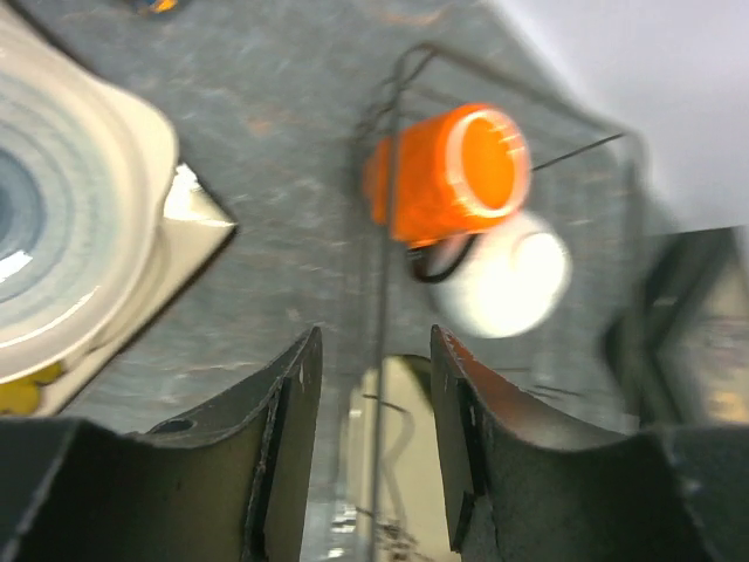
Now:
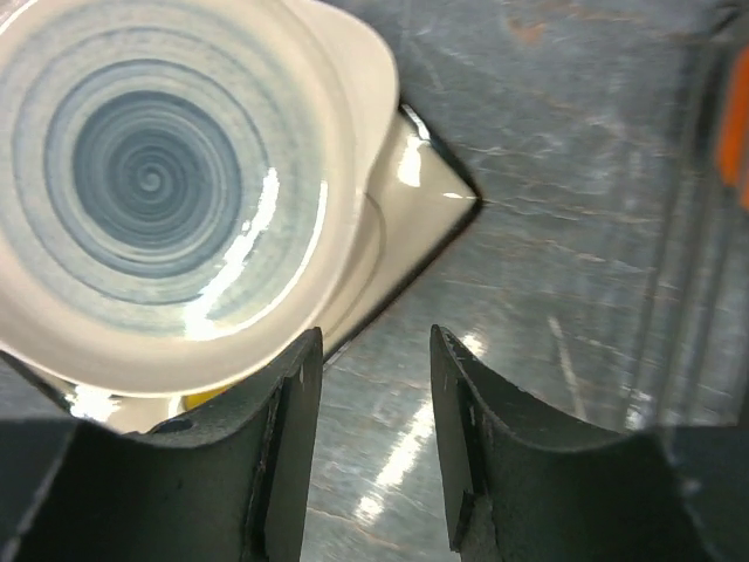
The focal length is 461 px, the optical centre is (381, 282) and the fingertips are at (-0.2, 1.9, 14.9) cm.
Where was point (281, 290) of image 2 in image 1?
[82, 295]
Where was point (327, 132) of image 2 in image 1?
[121, 175]
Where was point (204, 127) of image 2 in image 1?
[7, 163]
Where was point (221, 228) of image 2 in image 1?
[24, 245]
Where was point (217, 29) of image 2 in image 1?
[21, 92]
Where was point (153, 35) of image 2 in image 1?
out of view
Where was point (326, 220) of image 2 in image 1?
[122, 239]
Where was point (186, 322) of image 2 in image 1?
out of view
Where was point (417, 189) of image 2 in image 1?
[191, 219]
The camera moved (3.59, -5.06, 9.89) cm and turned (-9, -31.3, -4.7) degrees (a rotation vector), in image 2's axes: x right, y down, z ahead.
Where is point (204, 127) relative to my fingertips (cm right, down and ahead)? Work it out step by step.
Same point in image 1: (7, 163)
Lens distortion: small
With the camera's turn undone = (7, 163) rotated by (9, 31.3, 4.7) degrees = (321, 100)
Disparity in x = 321 - 204 = 117 px
Pixels from centre = 321 - 381 = -60 px
Depth = (focal length * move right - pixels from centre * move ahead) / disparity = (461 * 3.59 - (-60) * 9.89) / 117 = (1654.99 - (-593.4)) / 117 = 2248.39 / 117 = 19.2 cm
Right of the camera = (x - centre x) * depth / focal length = (204 - 381) * 19.2 / 461 = -7.4 cm
Down from the camera = (y - centre y) * depth / focal length = (127 - 282) * 19.2 / 461 = -6.5 cm
Offset = (right, down, depth) - fingertips = (-7.4, -6.5, 19.2) - (-0.2, 1.9, 14.9) = (-7.2, -8.4, 4.3) cm
Would closing now pinch that exact spot? no
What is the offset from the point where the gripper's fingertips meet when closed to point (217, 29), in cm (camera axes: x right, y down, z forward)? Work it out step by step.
Same point in image 1: (21, 92)
Lens distortion: small
With the camera's turn undone = (21, 92) rotated by (9, 31.3, 4.7) degrees = (331, 36)
Disparity in x = 331 - 217 = 114 px
Pixels from centre = 331 - 381 = -50 px
Depth = (focal length * move right - pixels from centre * move ahead) / disparity = (461 * 3.59 - (-50) * 9.89) / 114 = (1654.99 - (-494.5)) / 114 = 2149.49 / 114 = 18.9 cm
Right of the camera ≈ -6.8 cm
Down from the camera ≈ -10.6 cm
Offset = (right, down, depth) - fingertips = (-6.8, -10.6, 18.9) - (-0.2, 1.9, 14.9) = (-6.6, -12.5, 4.0) cm
Would closing now pinch that exact spot? no
